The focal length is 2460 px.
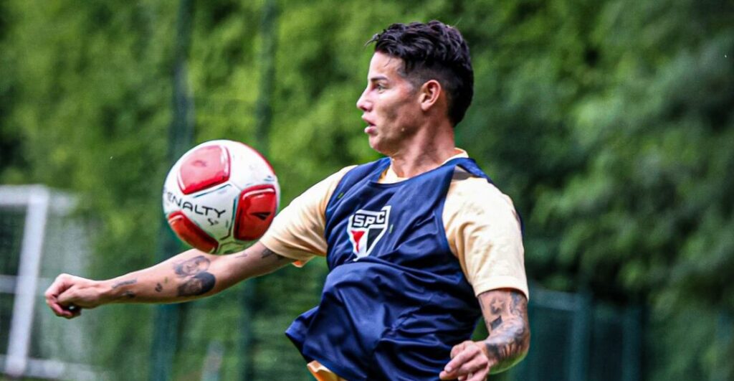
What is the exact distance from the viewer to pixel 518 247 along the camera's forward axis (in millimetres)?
7746

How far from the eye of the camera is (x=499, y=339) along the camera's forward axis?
24.0 ft

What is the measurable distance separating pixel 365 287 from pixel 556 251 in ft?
65.8

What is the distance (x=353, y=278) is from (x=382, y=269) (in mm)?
133

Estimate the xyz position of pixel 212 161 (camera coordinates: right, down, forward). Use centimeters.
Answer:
(-56, -10, 893)

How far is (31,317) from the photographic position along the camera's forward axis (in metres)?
31.5

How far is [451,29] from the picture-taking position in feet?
27.7

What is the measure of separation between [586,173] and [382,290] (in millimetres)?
17679

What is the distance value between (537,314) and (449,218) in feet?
58.8

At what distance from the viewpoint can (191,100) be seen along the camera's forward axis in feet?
60.9

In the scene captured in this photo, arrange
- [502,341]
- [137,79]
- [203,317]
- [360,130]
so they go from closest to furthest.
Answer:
[502,341] < [203,317] < [360,130] < [137,79]

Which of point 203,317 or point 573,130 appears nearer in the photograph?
point 203,317

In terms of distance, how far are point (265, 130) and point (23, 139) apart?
20.3 meters

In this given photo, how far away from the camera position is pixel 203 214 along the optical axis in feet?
28.6

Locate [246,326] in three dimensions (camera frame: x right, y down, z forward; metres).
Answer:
(-0.94, 1.06, 19.22)

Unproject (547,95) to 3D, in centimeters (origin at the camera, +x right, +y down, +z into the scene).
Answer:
(194, -102, 2645)

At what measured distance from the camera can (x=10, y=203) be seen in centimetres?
3378

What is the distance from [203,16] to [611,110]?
5.86 meters

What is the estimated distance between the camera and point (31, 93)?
3425cm

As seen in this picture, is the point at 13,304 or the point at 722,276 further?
the point at 13,304

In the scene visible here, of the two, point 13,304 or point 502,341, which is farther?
point 13,304

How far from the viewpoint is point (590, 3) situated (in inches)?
1090

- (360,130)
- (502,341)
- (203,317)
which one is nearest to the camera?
(502,341)
